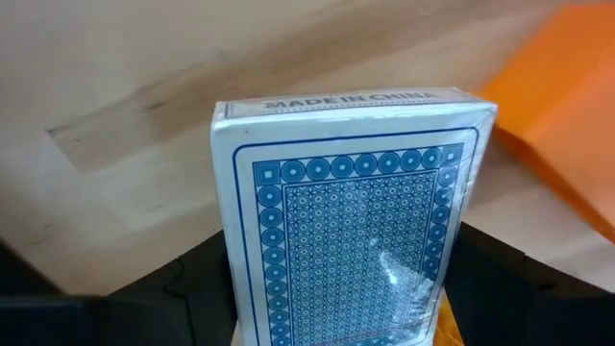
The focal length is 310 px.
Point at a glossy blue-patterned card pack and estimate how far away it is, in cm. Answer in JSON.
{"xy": [347, 167], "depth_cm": 6.9}
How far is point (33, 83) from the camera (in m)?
0.092
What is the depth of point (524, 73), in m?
0.088
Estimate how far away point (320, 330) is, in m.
0.091
